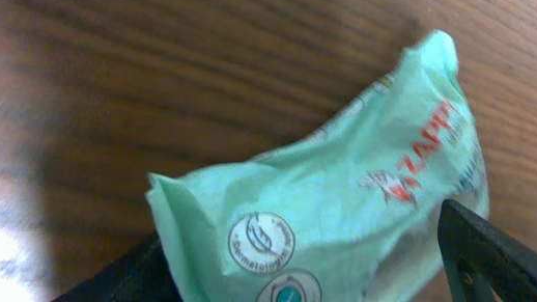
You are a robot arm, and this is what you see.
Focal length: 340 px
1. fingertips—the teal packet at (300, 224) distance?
About 11 mm.
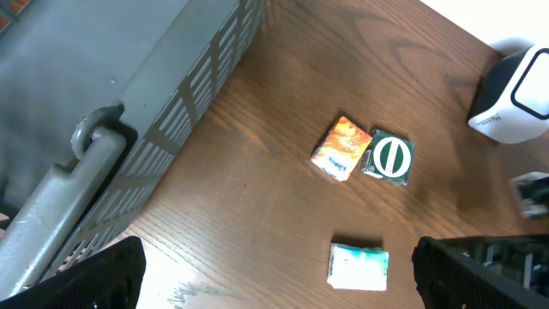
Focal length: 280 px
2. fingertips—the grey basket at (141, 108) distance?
About 128 mm.
